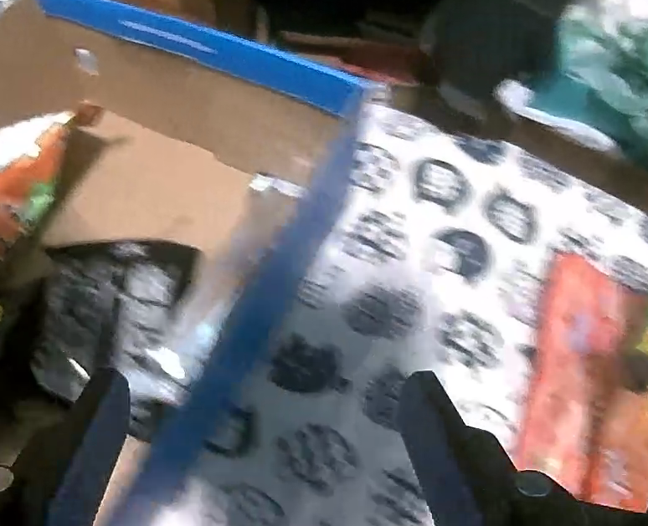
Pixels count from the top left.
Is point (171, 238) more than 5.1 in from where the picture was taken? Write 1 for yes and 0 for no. 1
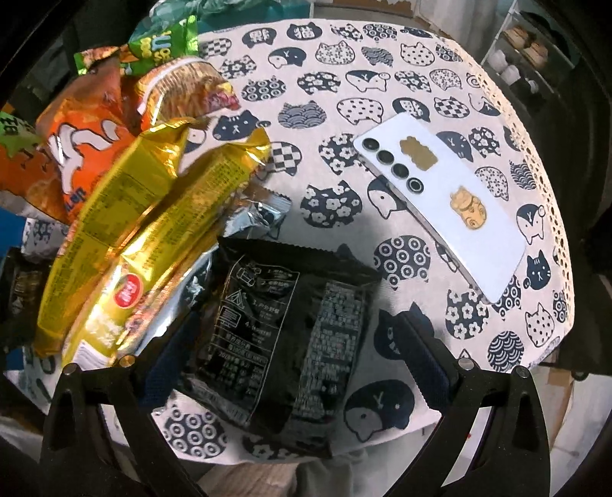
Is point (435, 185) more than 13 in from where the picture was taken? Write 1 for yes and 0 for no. 0
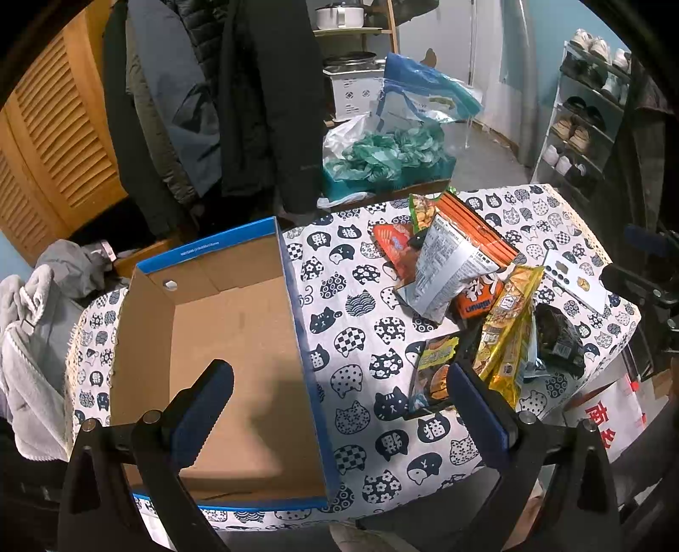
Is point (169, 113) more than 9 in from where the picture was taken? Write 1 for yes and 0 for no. 1
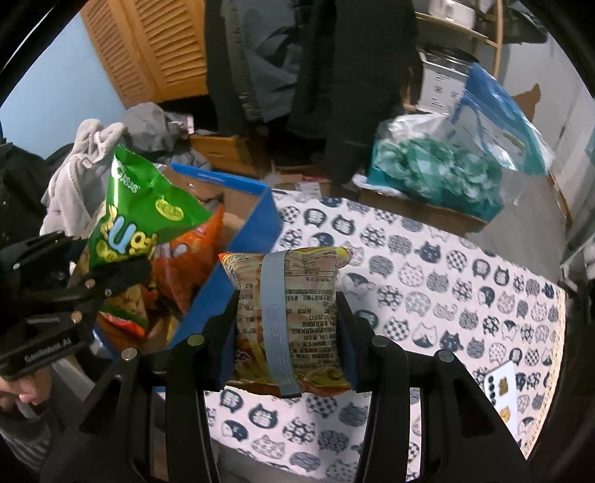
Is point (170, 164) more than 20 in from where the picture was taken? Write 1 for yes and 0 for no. 0
